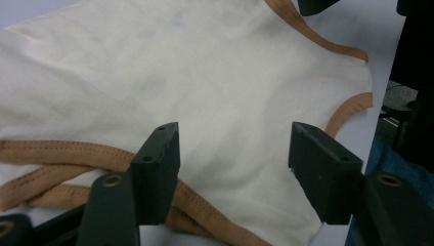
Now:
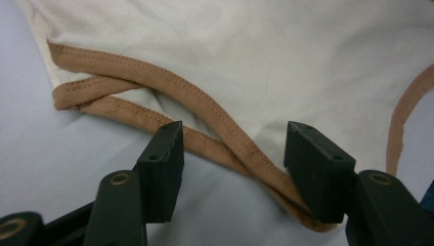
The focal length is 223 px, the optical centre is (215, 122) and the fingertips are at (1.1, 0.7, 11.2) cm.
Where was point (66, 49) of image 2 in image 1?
[8, 144]
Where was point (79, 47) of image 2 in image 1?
[23, 140]
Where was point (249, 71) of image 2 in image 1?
[196, 134]
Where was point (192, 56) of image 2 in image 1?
[143, 129]
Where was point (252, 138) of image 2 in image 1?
[208, 200]
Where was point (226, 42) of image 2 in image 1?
[172, 110]
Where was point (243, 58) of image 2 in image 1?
[189, 123]
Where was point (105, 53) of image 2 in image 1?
[54, 141]
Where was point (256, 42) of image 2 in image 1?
[199, 106]
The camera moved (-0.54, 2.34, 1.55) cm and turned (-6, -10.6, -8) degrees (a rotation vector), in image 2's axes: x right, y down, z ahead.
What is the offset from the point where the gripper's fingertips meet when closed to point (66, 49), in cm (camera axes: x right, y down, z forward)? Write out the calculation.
In image 1: (8, 144)
Lens distortion: small
Corrected for the turn = (8, 144) rotated by (6, 10.6, 8) degrees = (75, 97)
Parallax in y = 97 - 49 = 48 px
Pixels from centre = 97 - 122 = -25 px
Depth = (focal length * move down - pixels from centre * move ahead) / parallax = (223 * 2.34 - (-25) * 1.55) / 48 = (521.82 - (-38.75)) / 48 = 560.57 / 48 = 11.7 cm
Right of the camera: about -8.0 cm
Down from the camera: about -3.9 cm
Offset = (right, down, depth) - fingertips = (-8.0, -3.9, 11.7) - (1.1, 0.7, 11.2) = (-9.1, -4.6, 0.5) cm
Between the fingers? no
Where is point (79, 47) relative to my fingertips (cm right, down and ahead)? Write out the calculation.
In image 1: (23, 140)
Lens distortion: small
Corrected for the turn = (23, 140) rotated by (6, 10.6, 8) degrees = (86, 95)
Parallax in y = 95 - 47 = 48 px
Pixels from centre = 95 - 122 = -27 px
Depth = (focal length * move down - pixels from centre * move ahead) / parallax = (223 * 2.34 - (-27) * 1.55) / 48 = (521.82 - (-41.85)) / 48 = 563.67 / 48 = 11.7 cm
Right of the camera = (x - centre x) * depth / focal length = (79 - 215) * 11.7 / 223 = -7.1 cm
Down from the camera = (y - centre y) * depth / focal length = (47 - 122) * 11.7 / 223 = -3.9 cm
Offset = (right, down, depth) - fingertips = (-7.1, -3.9, 11.7) - (1.1, 0.7, 11.2) = (-8.2, -4.6, 0.5) cm
Between the fingers? no
